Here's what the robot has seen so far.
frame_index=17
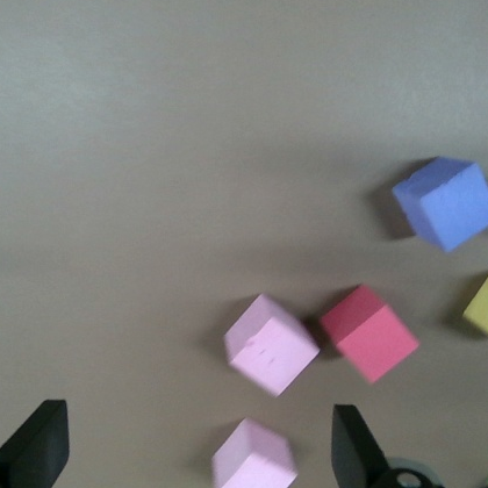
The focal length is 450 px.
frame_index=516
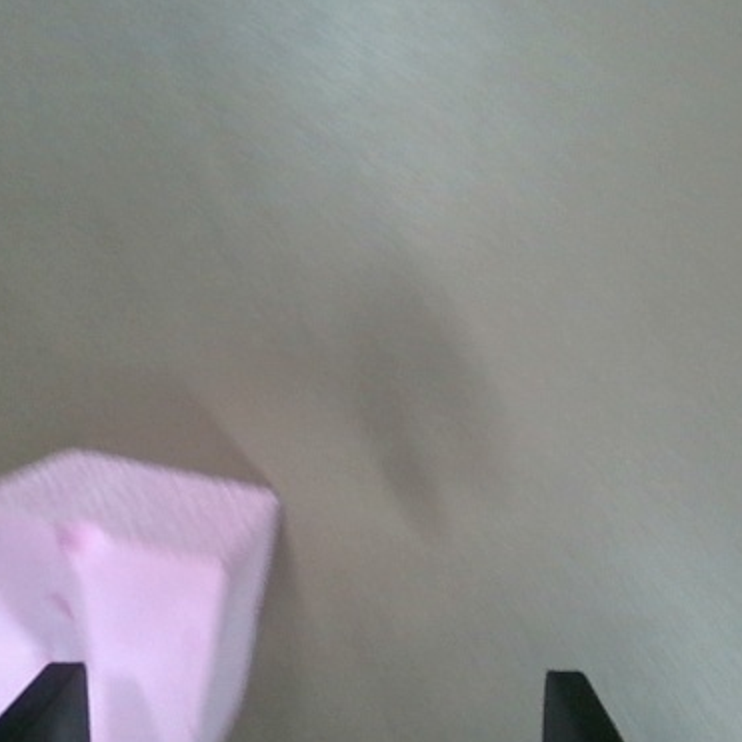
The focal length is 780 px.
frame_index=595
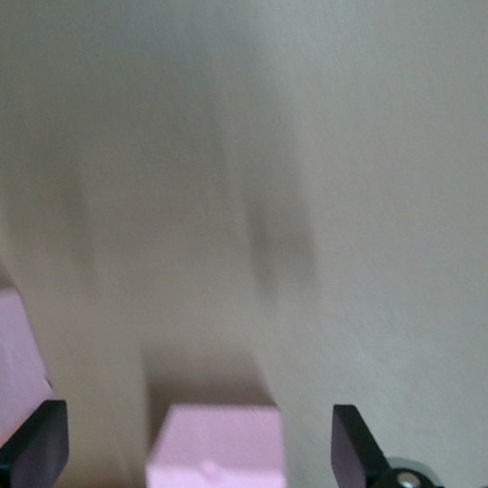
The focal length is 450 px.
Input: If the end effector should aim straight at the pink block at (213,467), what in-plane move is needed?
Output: Shift 3 mm to the right and 30 mm down.
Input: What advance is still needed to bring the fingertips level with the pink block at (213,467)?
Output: It's 25 mm.
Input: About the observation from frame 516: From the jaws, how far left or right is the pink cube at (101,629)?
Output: Should be 45 mm to the left.
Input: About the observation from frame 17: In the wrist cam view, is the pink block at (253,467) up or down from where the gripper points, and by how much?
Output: You need 183 mm down.
